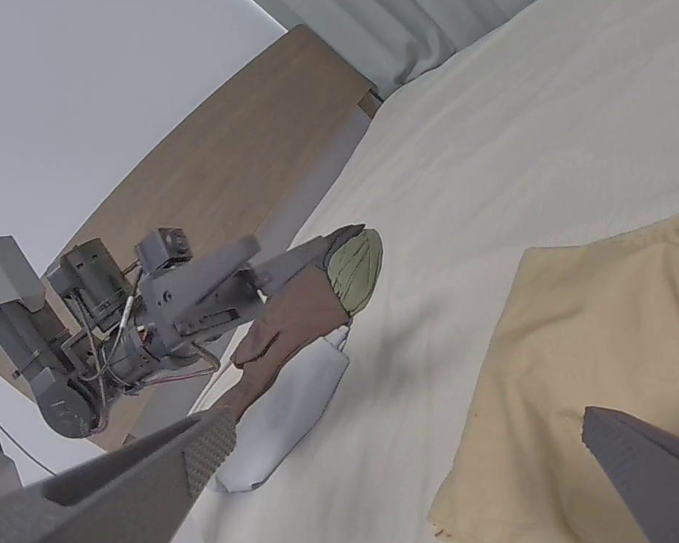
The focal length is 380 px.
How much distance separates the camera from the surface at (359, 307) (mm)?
588 mm
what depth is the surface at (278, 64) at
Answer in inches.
49.2 in
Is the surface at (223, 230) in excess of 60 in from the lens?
no
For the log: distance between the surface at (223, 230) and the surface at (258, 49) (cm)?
74.4 cm
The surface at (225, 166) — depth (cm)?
112.2 cm
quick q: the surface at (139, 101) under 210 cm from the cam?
yes
